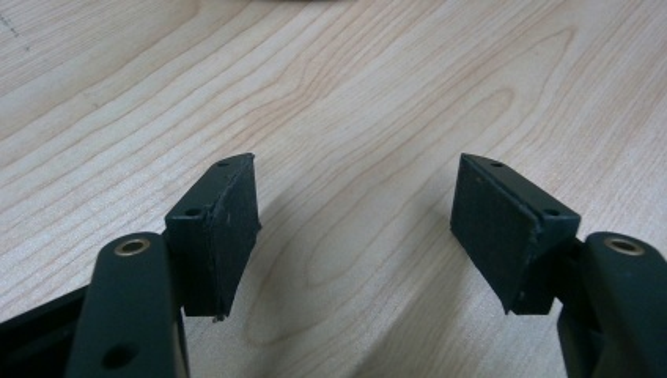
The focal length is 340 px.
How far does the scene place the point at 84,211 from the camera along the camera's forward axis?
10.9 centimetres

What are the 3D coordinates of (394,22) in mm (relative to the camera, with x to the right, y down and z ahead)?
(26, -72, 147)

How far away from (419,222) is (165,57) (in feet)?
0.39

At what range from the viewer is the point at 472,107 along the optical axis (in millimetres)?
128

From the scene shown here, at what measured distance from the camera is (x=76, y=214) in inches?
4.27

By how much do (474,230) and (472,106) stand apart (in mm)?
63

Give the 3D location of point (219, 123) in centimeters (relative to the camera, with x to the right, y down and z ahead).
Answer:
(-4.1, -2.4, 12.4)

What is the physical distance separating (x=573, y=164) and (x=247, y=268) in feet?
0.38

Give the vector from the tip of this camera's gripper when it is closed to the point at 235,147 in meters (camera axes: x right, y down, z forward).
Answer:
(-0.044, -0.017, 0.008)

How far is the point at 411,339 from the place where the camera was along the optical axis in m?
0.09

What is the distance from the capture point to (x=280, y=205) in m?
0.11

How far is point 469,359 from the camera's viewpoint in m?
0.09

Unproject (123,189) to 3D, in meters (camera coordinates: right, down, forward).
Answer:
(-0.069, 0.000, 0.112)

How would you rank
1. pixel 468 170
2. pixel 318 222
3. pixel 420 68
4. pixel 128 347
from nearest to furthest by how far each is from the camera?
pixel 128 347 < pixel 468 170 < pixel 318 222 < pixel 420 68

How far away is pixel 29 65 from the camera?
13.5cm

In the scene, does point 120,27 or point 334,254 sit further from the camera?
point 120,27

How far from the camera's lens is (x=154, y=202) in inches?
4.35

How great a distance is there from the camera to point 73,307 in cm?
6.2

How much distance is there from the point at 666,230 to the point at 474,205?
0.246 feet

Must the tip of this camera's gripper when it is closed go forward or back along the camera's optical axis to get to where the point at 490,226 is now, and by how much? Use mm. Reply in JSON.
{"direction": "back", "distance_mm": 35}

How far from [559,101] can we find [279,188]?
11.1 cm

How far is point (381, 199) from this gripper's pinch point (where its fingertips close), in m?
0.006

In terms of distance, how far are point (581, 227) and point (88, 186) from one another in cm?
16.0

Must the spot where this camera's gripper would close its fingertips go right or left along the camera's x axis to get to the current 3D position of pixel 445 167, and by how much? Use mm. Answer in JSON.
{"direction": "right", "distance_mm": 29}

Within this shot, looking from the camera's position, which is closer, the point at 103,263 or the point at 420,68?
the point at 103,263

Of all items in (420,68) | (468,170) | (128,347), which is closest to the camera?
(128,347)

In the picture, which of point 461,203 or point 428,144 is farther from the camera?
point 428,144
